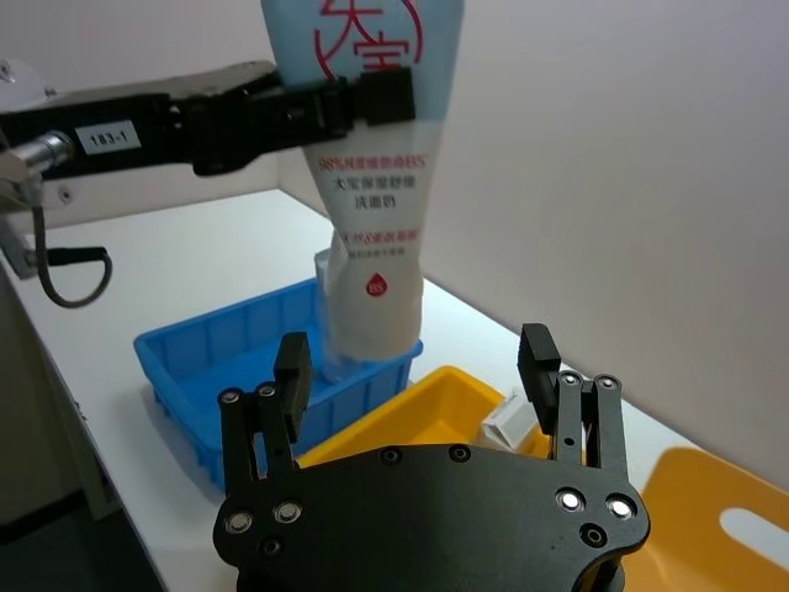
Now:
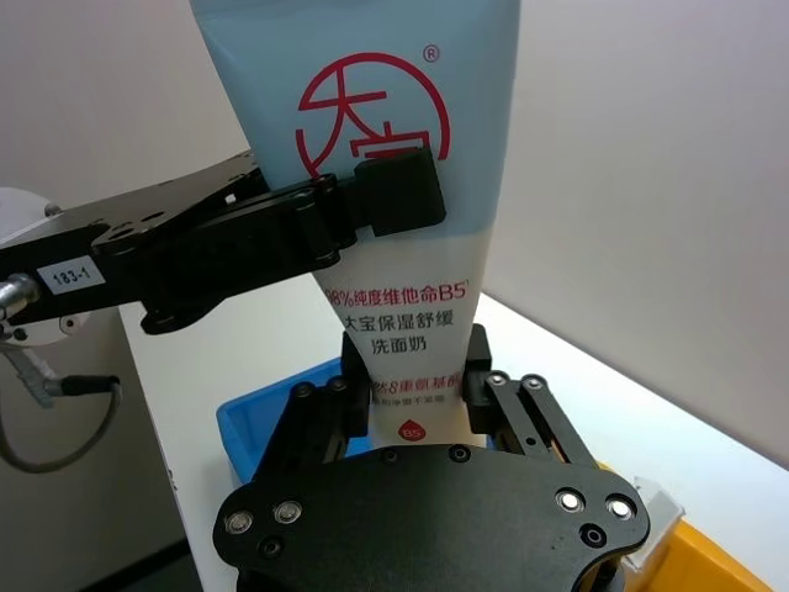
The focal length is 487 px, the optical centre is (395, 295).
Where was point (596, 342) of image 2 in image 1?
[484, 297]
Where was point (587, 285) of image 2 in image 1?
[480, 246]
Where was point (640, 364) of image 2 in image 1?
[519, 316]
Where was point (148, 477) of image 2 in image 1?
[19, 433]
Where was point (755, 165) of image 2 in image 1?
[616, 152]
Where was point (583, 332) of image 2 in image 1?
[474, 288]
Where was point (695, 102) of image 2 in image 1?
[578, 96]
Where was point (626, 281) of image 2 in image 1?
[513, 244]
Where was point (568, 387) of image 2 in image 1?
[460, 333]
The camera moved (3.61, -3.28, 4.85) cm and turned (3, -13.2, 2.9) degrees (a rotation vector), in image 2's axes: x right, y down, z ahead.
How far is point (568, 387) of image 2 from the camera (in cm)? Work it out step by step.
In image 1: (460, 333)
Lens distortion: small
Corrected for the turn = (460, 333) rotated by (-3, 13.2, -2.9) degrees = (583, 355)
Disparity in y = 355 − 387 = -32 px
Pixels from centre = 355 − 295 = 60 px
Depth = (focal length × move down − pixels from centre × move ahead) ÷ disparity = (487 × (-3.28) − 60 × 4.85) ÷ (-32) = (-1597.36 − 291) ÷ (-32) = -1888.36 ÷ (-32) = 59.0 cm
